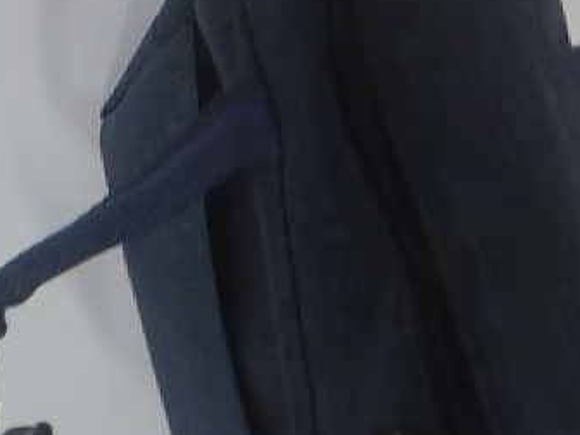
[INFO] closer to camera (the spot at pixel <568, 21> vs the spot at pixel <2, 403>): The spot at pixel <2, 403>
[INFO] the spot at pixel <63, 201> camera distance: 36.3 cm
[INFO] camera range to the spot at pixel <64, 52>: 36.8 cm
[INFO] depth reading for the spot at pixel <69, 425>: 35.5 cm
